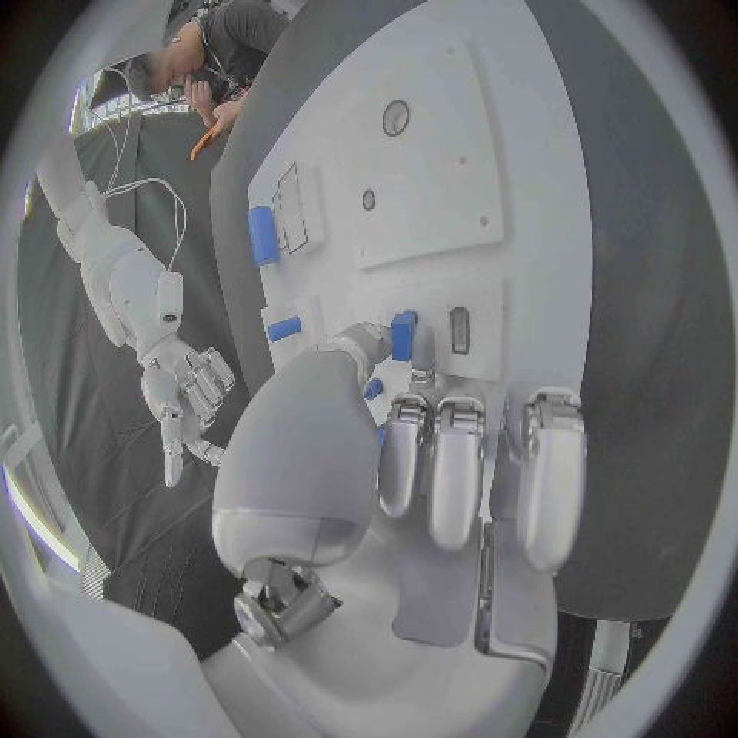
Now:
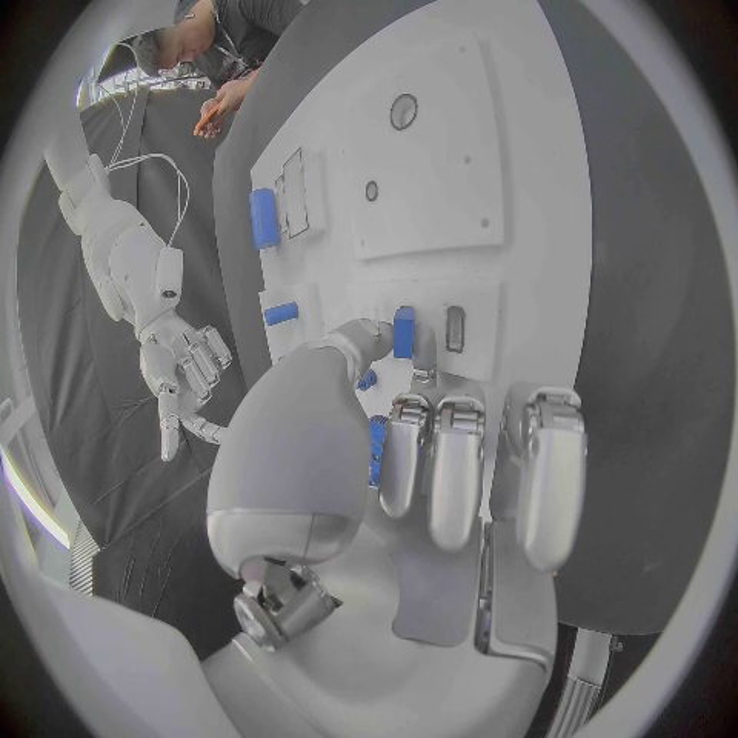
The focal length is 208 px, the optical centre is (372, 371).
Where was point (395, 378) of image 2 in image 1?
[399, 384]
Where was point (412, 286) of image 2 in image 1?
[415, 291]
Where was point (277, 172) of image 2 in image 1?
[273, 189]
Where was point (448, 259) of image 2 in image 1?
[448, 261]
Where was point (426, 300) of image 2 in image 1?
[429, 304]
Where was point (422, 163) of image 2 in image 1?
[417, 168]
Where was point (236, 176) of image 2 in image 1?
[232, 195]
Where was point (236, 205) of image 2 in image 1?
[234, 224]
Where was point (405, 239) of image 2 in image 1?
[404, 244]
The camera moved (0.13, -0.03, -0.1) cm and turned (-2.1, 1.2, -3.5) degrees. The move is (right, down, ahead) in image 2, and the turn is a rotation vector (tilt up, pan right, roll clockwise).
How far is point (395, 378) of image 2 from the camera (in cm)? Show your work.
In image 1: (399, 384)
Lens distortion: small
Without the rotation = (399, 384) rotated by (2.1, -1.2, 3.5) degrees = (394, 378)
Parallax in x = 394 - 395 = -1 px, too small to triangulate
Depth ≈ 17.6 cm
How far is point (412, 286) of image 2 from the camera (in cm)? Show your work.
In image 1: (415, 291)
Lens distortion: too large to triangulate
Depth ≈ 13.1 cm
